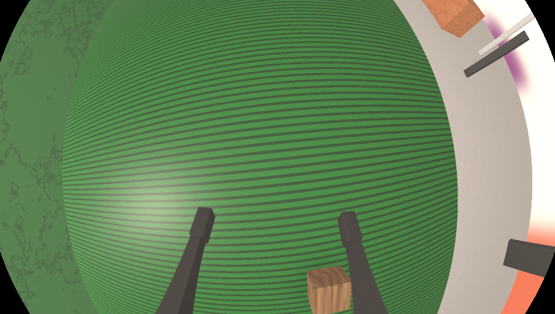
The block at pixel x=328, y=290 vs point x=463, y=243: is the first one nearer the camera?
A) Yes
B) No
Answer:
A
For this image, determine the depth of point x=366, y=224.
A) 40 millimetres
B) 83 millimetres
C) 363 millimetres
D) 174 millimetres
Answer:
D
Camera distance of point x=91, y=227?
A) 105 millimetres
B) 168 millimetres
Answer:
B
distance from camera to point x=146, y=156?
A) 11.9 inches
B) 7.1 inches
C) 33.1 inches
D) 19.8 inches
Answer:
B
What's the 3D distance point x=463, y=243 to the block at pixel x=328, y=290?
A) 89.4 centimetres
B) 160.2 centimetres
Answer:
B
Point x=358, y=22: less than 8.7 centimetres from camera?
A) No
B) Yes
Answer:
A
